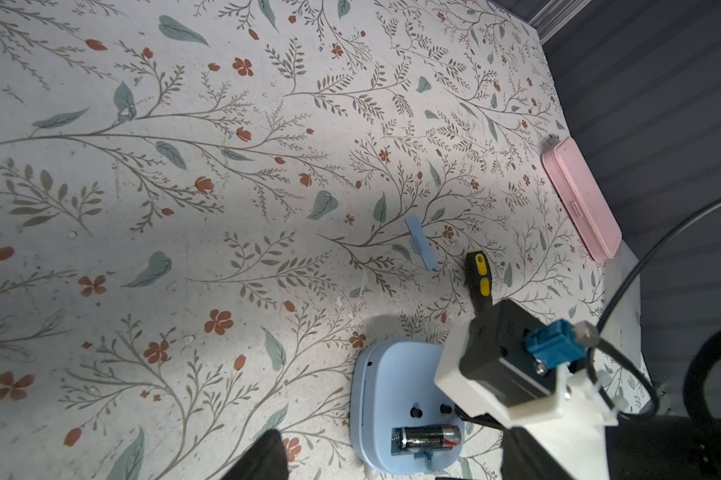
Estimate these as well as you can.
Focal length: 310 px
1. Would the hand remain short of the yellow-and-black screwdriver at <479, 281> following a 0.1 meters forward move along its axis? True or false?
true
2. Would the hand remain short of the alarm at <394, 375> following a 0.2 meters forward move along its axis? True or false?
false
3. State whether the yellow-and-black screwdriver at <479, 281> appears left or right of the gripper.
Right, as far as I can tell.
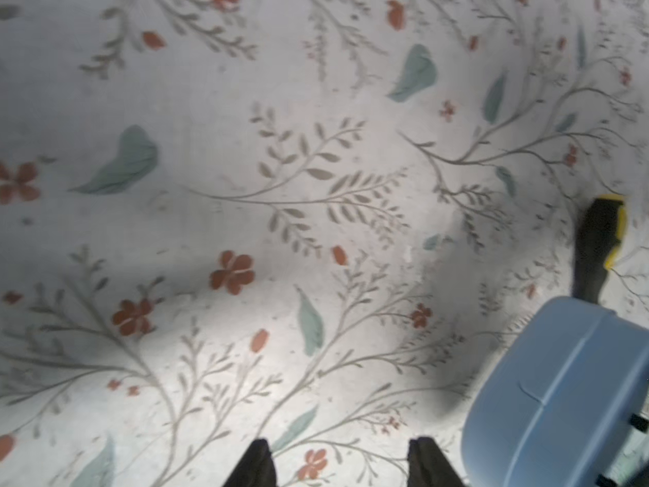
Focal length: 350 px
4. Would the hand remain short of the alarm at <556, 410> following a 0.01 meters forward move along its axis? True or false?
true
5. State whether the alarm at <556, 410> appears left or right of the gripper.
Right, as far as I can tell.
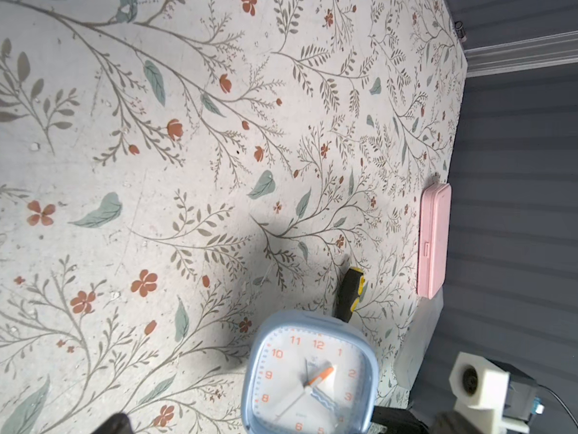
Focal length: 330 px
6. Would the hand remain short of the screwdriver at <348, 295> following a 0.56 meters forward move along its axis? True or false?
false
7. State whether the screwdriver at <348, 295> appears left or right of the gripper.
Right, as far as I can tell.
